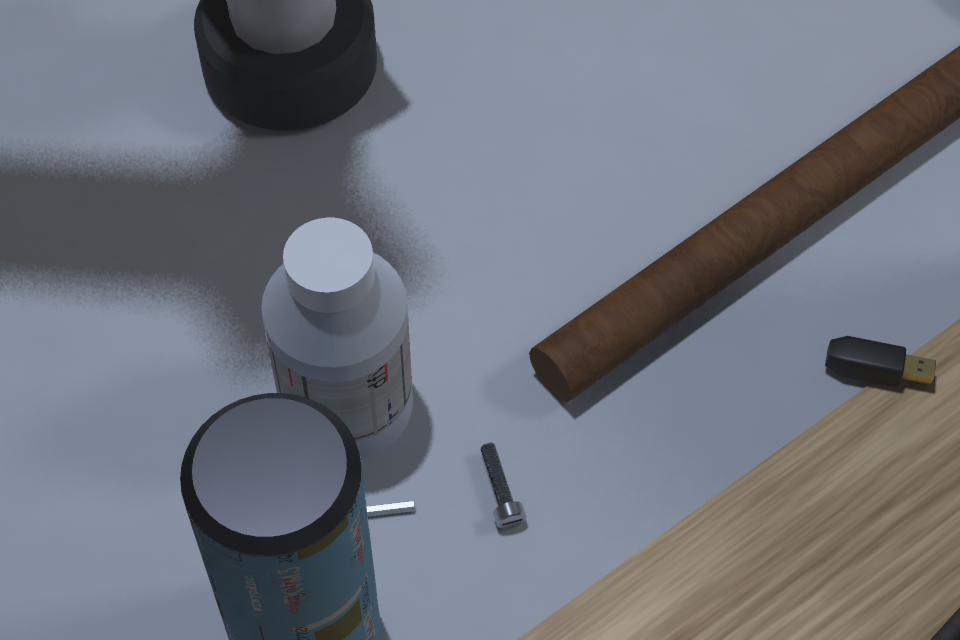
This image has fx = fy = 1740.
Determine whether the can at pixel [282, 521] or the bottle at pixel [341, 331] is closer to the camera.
can

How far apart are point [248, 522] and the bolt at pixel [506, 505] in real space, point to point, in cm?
15.8

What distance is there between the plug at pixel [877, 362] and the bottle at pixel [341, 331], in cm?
21.3

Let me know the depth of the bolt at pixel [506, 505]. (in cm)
63.5

